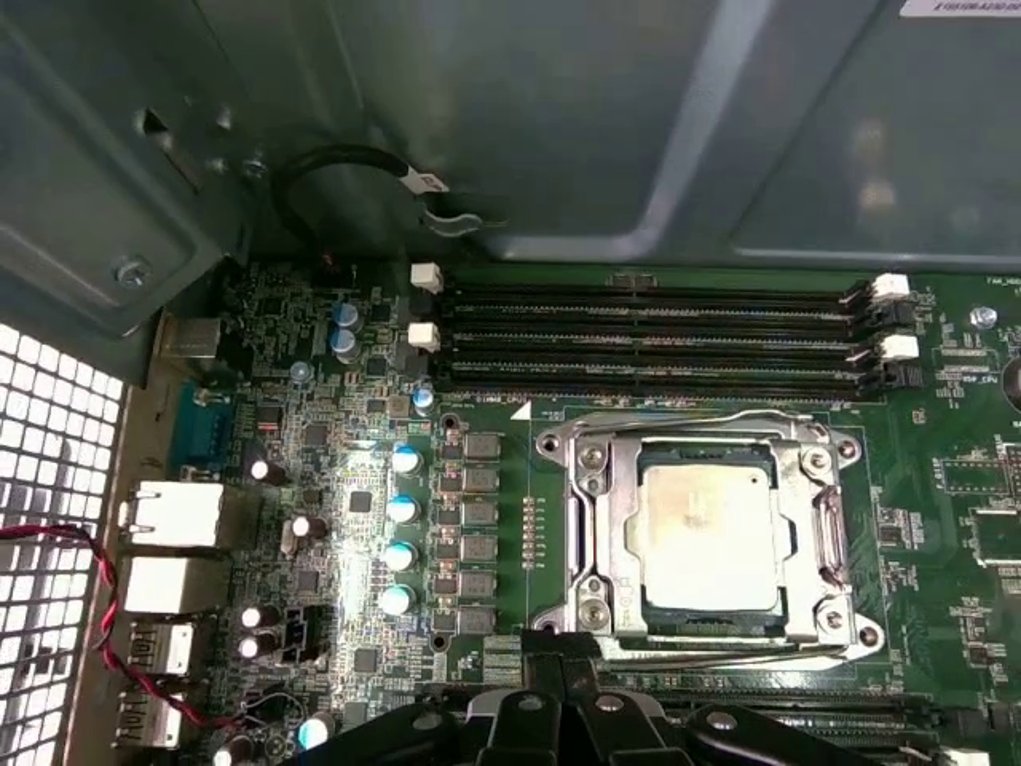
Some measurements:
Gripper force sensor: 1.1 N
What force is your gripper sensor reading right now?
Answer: My gripper force sensor is reading 1.1 N.
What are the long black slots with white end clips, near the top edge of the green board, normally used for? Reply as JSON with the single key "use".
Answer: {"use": "holding memory (RAM) modules"}
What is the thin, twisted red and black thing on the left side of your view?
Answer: It is a twisted pair of red and black wires.
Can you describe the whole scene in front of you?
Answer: I am looking into an open grey metal computer case with a green circuit board inside. A square processor sits in a metal socket frame, with long black slots above and below it and ports and small components to the left. My dark gripper is visible at the bottom edge, and a bright mesh panel is on the far left.
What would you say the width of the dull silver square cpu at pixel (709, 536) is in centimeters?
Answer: 4.3 centimeters.
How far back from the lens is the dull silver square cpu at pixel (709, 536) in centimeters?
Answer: 18.6 centimeters.
